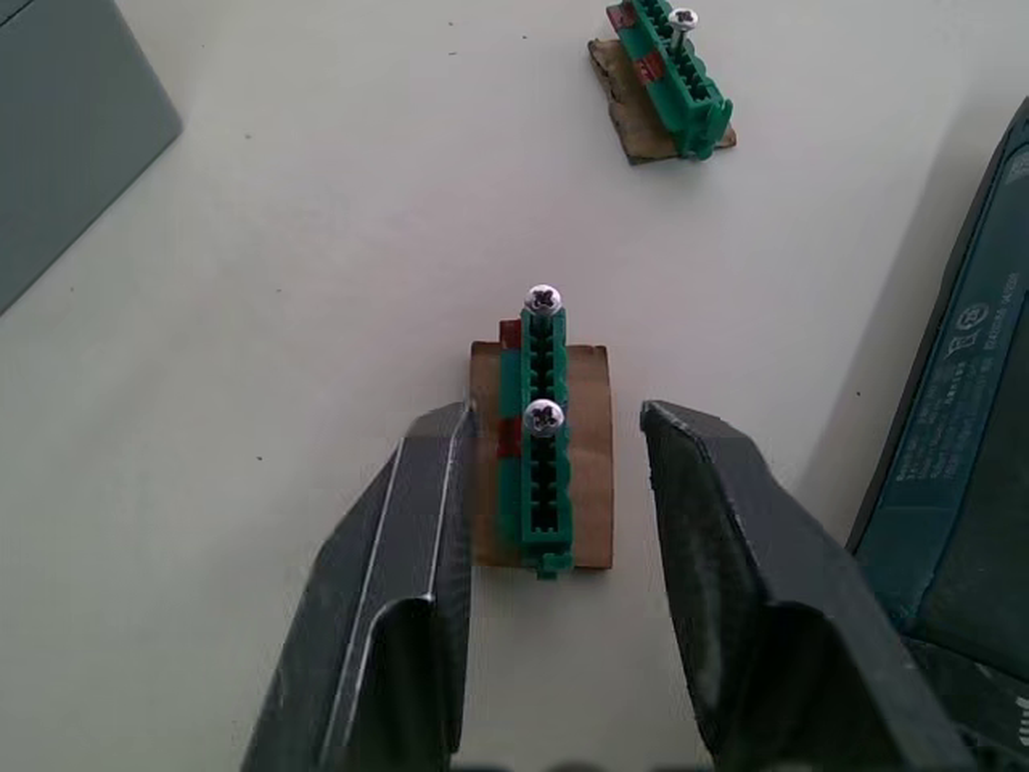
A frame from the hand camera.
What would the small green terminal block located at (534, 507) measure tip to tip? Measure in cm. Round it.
5 centimetres.

